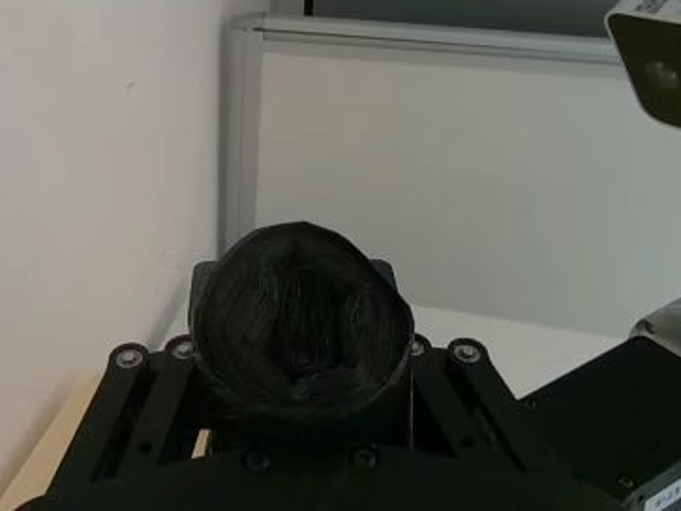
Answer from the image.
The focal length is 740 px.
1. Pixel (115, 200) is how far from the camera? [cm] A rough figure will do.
Around 52 centimetres.
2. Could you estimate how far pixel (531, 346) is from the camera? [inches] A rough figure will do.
Around 31 inches.
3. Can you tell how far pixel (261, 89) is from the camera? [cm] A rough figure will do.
Around 76 centimetres.
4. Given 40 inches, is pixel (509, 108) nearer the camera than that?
Yep.
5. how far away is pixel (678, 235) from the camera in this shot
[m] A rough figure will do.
Around 0.77 metres.
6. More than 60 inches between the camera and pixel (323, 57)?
Nope.
